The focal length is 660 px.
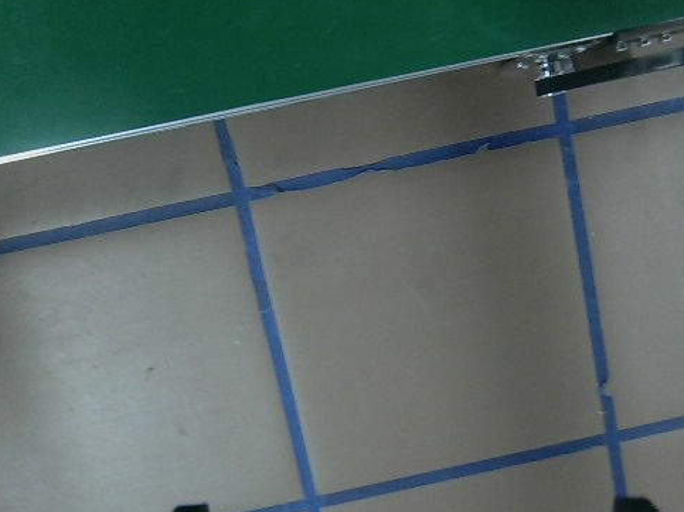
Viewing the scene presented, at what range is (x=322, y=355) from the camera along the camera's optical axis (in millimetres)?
488

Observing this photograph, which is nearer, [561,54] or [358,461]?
[561,54]

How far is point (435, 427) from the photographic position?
49.6 cm

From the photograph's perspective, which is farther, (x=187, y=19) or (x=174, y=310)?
(x=174, y=310)

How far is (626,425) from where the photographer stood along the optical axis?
0.498 meters

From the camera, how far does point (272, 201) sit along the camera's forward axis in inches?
18.67

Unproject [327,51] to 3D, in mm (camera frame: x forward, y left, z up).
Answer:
(393, 8, 121)

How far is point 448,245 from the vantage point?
480mm

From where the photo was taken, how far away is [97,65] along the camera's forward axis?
391 millimetres

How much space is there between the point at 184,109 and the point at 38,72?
86 millimetres

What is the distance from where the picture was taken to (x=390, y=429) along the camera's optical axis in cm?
49.5

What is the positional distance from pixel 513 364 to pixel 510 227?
104mm

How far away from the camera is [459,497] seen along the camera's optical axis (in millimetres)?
502

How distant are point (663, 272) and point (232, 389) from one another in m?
0.335

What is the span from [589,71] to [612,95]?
58 millimetres

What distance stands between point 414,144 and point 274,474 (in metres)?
0.269

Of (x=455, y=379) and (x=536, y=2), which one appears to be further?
(x=455, y=379)

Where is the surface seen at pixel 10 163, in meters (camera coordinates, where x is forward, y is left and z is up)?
(0.468, 0.232, 0.065)

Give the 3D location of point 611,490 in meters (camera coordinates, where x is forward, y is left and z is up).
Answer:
(0.504, -0.212, -0.185)

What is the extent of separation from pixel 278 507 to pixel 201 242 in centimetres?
21.1

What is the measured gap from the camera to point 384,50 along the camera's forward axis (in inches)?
15.50
